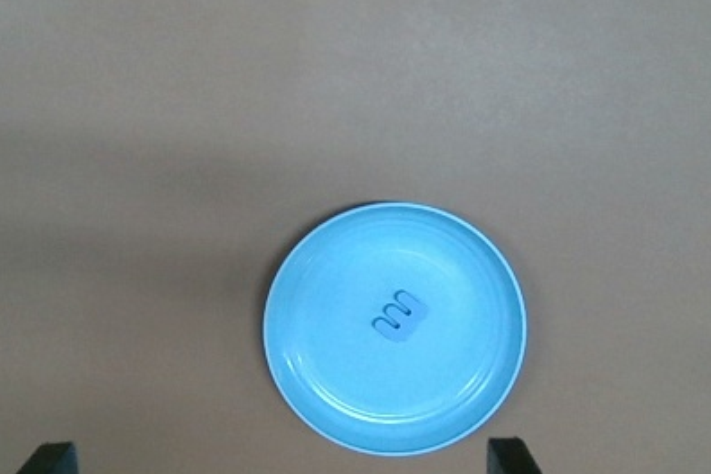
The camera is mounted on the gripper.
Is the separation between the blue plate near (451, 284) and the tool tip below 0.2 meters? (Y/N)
N
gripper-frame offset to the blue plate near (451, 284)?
0.107 meters right, 0.050 meters down, 0.365 meters forward
